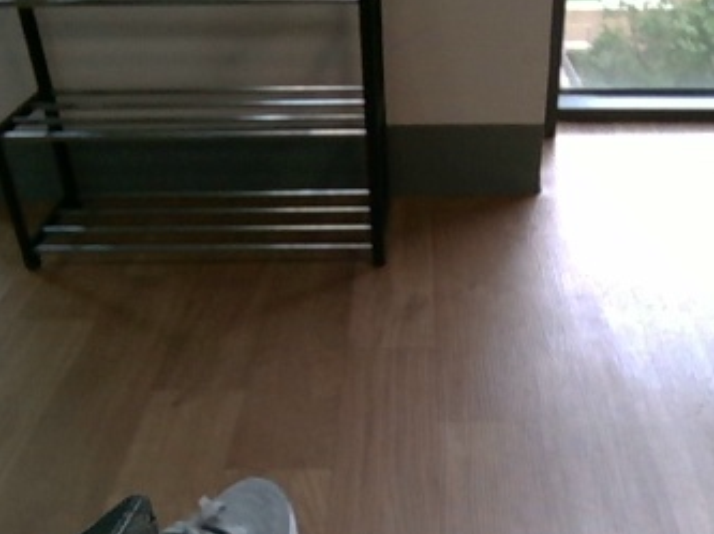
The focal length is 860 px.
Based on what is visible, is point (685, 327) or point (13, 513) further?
point (685, 327)

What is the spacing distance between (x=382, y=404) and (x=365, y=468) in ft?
0.332

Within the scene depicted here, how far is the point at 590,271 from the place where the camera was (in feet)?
3.735

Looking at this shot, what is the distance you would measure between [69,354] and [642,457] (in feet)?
2.150

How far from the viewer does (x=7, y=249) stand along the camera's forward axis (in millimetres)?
1274

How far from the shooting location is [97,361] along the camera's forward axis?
100.7 cm

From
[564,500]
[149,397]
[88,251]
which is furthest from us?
[88,251]

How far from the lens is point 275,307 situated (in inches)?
43.04

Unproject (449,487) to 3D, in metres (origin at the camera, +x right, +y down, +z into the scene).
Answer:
(0.087, 0.208, 0.786)

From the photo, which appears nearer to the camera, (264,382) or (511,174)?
(264,382)

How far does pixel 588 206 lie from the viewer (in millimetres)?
1314

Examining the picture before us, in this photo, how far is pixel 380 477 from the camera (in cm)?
80.7

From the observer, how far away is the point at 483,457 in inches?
32.36

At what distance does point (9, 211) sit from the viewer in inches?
49.29

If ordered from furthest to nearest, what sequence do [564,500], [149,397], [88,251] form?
1. [88,251]
2. [149,397]
3. [564,500]

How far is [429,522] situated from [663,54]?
1255 millimetres

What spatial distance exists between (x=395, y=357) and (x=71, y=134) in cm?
65.0

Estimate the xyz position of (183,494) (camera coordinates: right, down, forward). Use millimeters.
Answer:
(-163, 214, 808)

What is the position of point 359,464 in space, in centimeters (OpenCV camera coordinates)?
(0.2, 19.3, 82.5)

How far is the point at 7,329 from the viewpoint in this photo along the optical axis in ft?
3.556

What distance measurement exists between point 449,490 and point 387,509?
0.205 feet

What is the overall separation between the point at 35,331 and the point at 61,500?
31.9cm

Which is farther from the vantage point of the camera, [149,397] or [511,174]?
[511,174]
